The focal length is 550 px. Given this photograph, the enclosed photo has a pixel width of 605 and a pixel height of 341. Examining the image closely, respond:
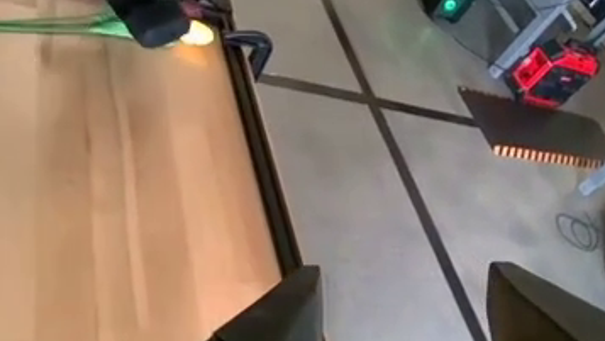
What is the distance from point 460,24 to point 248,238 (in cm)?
332.8

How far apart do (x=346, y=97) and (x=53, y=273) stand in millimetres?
2060

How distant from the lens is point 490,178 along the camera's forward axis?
2.60 m

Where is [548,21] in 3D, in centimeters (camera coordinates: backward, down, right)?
(-314.3, -86.9, 143.4)

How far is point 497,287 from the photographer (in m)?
0.10

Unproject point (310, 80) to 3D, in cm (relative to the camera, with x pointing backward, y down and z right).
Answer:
(-242.7, -38.9, 4.2)

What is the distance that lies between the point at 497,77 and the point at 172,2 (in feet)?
10.12

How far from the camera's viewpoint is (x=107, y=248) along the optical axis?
0.54 m

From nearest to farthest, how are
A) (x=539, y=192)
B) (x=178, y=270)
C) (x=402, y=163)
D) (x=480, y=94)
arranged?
1. (x=178, y=270)
2. (x=402, y=163)
3. (x=539, y=192)
4. (x=480, y=94)

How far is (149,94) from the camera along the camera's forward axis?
0.70 metres

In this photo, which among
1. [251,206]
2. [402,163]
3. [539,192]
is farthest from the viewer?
[539,192]

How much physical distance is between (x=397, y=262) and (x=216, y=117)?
136.6cm

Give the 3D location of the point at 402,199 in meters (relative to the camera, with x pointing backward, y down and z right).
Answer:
(-2.195, 0.117, 0.406)

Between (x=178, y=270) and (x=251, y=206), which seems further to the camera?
(x=251, y=206)

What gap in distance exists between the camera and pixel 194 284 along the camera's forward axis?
553mm

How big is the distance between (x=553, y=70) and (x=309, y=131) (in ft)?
5.95

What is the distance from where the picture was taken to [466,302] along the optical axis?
1977 millimetres

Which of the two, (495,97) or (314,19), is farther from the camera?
(495,97)

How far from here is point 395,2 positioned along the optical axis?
338.5cm

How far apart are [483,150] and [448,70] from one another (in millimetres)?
604

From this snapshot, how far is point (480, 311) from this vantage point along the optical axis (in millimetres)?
1982

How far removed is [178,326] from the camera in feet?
1.70

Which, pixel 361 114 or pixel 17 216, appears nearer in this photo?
pixel 17 216
